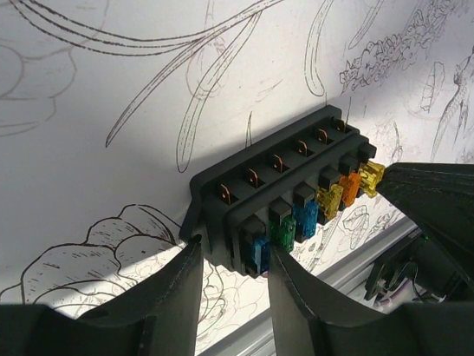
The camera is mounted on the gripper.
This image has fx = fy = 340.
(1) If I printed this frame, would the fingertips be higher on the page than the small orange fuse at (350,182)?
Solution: No.
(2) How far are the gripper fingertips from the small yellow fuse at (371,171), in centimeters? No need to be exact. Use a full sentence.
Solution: The small yellow fuse at (371,171) is located 8 cm from the end effector's fingertips.
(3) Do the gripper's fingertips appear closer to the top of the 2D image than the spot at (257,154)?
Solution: No.
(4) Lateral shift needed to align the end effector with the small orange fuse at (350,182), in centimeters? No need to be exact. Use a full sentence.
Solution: The side offset from the fingertips to the small orange fuse at (350,182) works out to 6 cm right.
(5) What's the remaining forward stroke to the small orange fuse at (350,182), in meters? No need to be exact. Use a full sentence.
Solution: For the fingertips to be even with the small orange fuse at (350,182), the arm must advance 0.03 m.
